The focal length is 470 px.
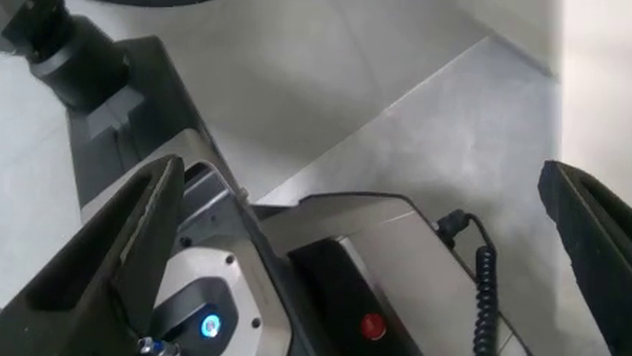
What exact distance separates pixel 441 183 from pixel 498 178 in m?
0.092

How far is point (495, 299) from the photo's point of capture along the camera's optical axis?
19.32 inches

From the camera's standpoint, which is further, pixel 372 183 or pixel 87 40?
pixel 372 183

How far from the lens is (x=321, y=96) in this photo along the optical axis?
897 mm

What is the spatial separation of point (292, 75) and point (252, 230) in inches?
20.76

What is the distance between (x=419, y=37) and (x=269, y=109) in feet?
1.021

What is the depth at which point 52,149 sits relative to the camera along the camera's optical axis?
70.8 centimetres

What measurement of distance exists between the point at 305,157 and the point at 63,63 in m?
0.581

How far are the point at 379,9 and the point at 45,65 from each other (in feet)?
1.818

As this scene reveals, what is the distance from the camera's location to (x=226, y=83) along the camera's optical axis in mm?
811

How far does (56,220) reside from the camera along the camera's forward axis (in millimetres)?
792

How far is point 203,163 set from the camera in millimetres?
403

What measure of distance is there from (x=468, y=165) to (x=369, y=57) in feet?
0.898

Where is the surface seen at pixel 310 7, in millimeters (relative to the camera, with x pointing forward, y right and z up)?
(780, -7, 283)

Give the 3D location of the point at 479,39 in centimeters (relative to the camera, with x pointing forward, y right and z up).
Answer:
(91.4, 32.5, 27.4)

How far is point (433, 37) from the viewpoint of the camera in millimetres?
880

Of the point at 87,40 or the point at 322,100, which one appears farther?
the point at 322,100

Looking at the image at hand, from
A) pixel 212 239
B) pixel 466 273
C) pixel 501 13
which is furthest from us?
pixel 501 13

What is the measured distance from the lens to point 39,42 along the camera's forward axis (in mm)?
428

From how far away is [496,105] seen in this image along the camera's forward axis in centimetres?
79.1

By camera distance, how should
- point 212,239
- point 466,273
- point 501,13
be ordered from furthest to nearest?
1. point 501,13
2. point 466,273
3. point 212,239

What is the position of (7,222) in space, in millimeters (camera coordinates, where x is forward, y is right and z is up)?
(758, -492, -71)
